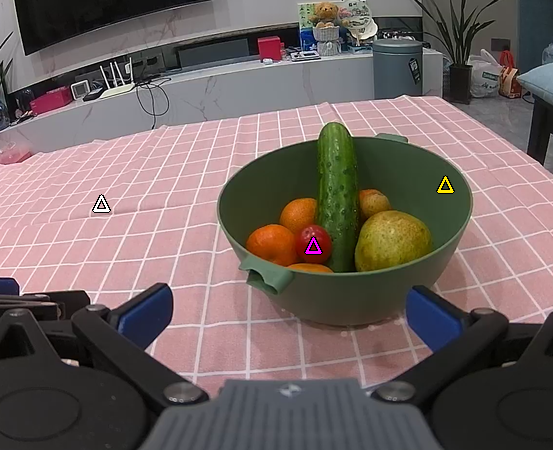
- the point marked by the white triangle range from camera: 0.468m
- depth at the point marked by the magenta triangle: 0.260m
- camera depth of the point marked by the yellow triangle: 0.276m
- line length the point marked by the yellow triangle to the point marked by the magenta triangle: 0.123m
